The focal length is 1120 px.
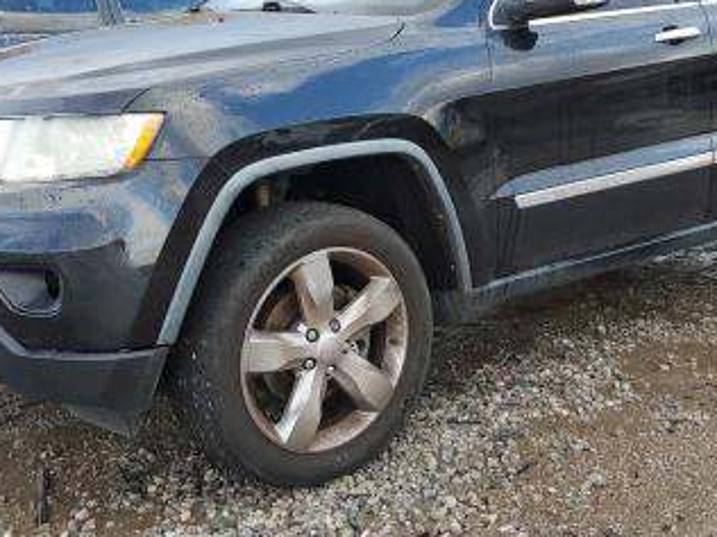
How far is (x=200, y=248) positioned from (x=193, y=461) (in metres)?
0.90

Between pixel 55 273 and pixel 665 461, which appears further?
pixel 665 461

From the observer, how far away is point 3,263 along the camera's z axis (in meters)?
3.02

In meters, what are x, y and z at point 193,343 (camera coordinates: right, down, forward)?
(-0.44, 0.20, 3.14)

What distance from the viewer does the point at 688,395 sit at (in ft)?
13.3

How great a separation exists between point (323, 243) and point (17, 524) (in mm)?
1174

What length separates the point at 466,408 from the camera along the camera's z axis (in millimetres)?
4002

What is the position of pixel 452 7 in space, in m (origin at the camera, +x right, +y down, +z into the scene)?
(0.31, -0.85, 3.60)

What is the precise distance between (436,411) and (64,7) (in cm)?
500

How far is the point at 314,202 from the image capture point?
3.39m

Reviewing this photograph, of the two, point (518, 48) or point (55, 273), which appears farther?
point (518, 48)

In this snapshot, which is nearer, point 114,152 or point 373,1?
point 114,152

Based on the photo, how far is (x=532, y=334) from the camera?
4.78 m

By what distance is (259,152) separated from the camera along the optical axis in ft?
10.3

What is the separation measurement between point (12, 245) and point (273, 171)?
71 cm

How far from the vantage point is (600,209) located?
3.95m

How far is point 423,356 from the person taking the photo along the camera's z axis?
3.56 m

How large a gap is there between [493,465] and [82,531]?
1.22 meters

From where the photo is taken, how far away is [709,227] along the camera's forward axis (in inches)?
175

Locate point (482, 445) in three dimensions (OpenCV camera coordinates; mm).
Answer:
(407, 576, 3702)

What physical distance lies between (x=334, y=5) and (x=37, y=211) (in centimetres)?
143
